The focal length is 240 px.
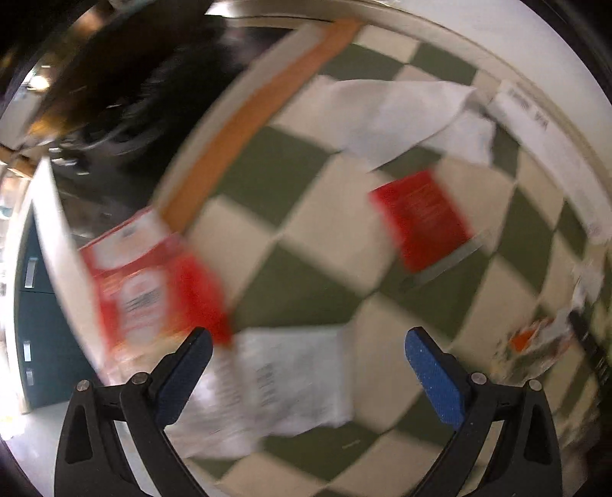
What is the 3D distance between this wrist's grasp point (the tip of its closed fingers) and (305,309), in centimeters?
3.2

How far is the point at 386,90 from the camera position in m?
0.177

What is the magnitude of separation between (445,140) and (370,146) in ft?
0.245

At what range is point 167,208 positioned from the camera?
0.183m

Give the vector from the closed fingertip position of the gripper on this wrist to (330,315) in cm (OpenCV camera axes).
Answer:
(1.6, 0.5, 3.0)

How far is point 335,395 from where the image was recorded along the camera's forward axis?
5.86 inches

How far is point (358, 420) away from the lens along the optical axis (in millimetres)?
146

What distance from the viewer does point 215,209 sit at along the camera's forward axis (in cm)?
17.8

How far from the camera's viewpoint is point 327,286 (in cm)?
16.3

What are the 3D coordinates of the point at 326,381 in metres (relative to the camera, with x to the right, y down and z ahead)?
(0.013, 0.088, 0.150)

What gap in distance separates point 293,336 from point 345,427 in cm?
8.8

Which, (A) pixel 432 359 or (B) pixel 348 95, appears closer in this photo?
(A) pixel 432 359

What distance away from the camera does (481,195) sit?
156 mm

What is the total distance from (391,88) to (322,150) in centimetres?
10.7

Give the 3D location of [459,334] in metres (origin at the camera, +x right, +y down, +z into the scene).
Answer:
(0.117, 0.058, 0.147)

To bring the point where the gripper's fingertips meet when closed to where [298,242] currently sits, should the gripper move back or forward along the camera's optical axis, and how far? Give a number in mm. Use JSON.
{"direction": "forward", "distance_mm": 38}

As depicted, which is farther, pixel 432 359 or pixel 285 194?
pixel 285 194

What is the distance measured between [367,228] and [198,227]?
0.134 meters

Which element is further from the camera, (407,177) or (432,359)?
(407,177)

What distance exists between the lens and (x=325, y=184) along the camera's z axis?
0.564 ft

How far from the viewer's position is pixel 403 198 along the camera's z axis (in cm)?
16.3

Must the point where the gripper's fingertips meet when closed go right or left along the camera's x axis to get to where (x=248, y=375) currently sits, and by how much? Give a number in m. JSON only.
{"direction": "left", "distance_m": 0.043}

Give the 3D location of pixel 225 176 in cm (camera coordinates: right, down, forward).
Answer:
(-6.9, -6.9, 18.0)

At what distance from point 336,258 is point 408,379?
10.8cm
